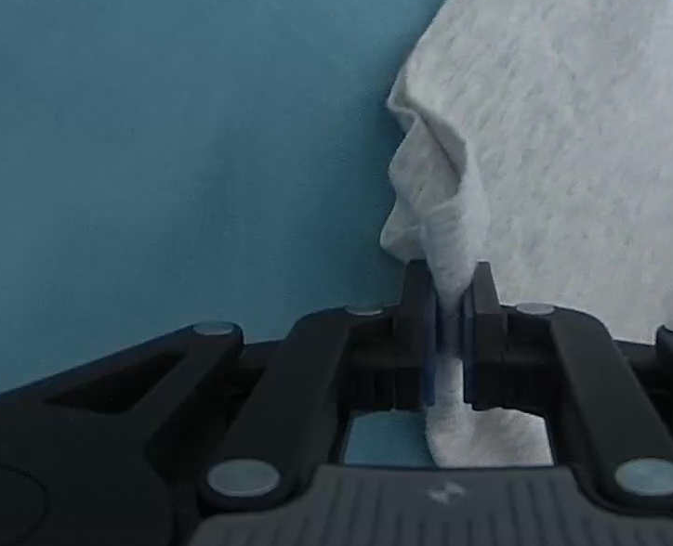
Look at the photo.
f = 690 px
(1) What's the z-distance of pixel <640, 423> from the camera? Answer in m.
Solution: 0.072 meters
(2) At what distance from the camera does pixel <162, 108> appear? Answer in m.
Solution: 0.168 meters
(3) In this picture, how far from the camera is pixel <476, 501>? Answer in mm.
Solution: 65 millimeters
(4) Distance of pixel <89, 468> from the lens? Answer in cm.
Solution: 6.9 centimeters
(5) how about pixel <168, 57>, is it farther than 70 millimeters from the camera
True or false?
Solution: true
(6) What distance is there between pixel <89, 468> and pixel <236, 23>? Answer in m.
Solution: 0.141 meters
